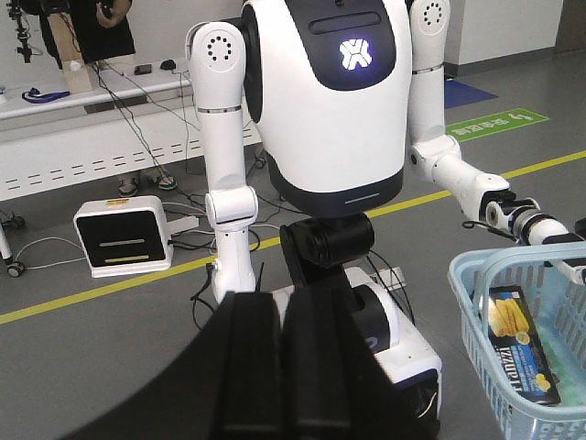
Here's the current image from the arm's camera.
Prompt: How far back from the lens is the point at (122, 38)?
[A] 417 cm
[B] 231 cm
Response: B

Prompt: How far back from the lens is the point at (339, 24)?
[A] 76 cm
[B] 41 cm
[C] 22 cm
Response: A

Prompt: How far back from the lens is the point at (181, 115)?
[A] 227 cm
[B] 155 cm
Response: A

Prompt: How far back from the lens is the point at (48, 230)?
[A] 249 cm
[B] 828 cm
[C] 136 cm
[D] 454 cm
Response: A

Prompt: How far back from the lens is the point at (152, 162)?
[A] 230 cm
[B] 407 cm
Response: A

